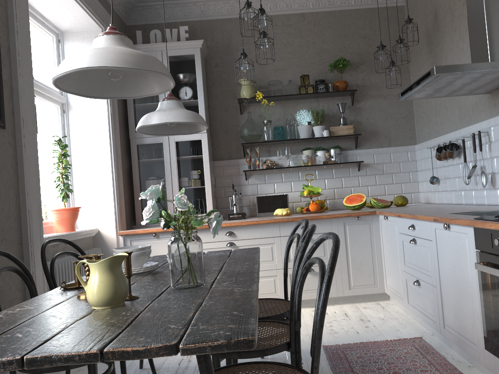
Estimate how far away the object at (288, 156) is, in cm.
471.5
